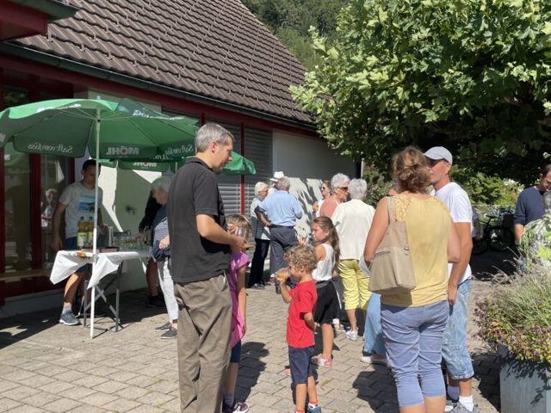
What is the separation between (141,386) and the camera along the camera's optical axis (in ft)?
14.2

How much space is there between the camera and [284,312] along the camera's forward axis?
7210 millimetres

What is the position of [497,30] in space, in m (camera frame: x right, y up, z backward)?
(2.94, 2.34, -6.91)

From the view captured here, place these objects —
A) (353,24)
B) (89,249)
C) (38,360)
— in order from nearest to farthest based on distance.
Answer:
(38,360) → (89,249) → (353,24)

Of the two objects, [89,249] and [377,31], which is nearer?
[89,249]

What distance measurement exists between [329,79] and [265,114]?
1421 millimetres

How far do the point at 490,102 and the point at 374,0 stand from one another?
239 cm

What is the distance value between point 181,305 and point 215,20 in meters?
10.4

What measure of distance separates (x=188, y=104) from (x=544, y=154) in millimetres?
5702

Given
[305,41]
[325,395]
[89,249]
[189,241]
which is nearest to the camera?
[189,241]

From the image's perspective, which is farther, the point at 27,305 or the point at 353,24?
the point at 353,24

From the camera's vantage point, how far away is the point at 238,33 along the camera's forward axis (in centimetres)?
1297

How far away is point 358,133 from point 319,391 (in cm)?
718

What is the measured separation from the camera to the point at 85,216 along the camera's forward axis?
6.92 meters

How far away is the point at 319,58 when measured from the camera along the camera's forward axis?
433 inches

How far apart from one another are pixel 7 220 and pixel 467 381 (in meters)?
5.91

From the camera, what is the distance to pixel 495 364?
4.79 meters

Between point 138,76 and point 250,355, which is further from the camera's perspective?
point 138,76

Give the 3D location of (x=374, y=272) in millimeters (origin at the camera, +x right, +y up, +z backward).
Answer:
(565, -378, -3028)

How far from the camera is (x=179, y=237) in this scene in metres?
3.30

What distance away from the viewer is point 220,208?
3.40 m

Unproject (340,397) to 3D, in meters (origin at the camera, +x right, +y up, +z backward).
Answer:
(0.51, -1.49, -4.16)

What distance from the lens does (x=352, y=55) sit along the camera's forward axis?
9.06 meters
